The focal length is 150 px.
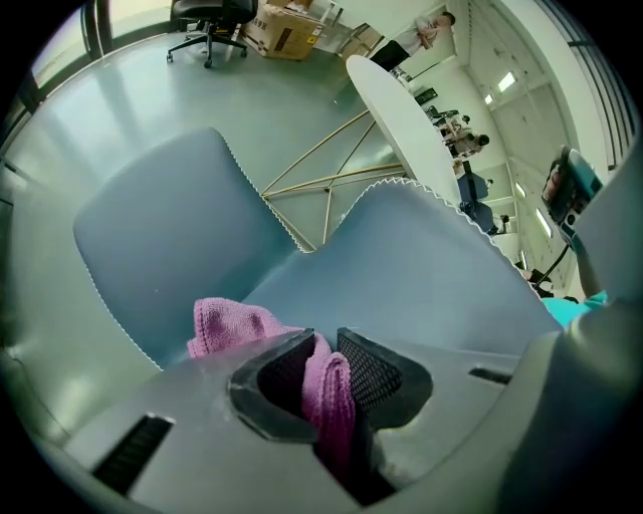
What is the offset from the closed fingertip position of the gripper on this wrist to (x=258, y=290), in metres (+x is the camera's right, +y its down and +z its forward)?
(-0.124, 0.013, 0.151)

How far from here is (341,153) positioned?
97.6 cm

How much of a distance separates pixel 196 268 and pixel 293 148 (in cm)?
86.2

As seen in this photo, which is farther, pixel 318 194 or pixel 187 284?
pixel 318 194

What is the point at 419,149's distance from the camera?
0.653ft

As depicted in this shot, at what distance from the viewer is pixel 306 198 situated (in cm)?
80.3

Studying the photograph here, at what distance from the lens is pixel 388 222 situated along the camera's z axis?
138mm

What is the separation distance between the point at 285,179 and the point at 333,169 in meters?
0.362

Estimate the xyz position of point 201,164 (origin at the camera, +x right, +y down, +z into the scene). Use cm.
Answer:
(-22.2, -16.7, 20.9)

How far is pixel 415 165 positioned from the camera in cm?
16.7

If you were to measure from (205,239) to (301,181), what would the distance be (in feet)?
2.285

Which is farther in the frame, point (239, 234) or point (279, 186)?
point (279, 186)

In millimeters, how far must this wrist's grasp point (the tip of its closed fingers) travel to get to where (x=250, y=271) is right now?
211

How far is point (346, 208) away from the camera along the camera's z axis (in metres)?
0.940

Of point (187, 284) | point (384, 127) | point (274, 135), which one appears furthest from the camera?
point (274, 135)

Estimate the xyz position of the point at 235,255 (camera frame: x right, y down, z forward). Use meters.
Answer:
(-0.156, 0.002, 0.251)

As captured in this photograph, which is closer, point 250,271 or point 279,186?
point 250,271

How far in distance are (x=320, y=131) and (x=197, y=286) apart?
1.174 metres

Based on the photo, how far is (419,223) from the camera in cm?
11.6

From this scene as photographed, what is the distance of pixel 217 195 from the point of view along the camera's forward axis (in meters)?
0.232

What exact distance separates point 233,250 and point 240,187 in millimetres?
123

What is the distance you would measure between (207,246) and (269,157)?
69.4 cm

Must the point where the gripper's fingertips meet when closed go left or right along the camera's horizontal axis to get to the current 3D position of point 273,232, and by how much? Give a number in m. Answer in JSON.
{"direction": "left", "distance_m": 0.104}

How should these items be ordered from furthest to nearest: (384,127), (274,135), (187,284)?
(274,135) → (187,284) → (384,127)

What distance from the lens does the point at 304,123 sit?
827 millimetres

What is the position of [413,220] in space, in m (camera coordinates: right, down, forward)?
(0.081, -0.030, 0.120)
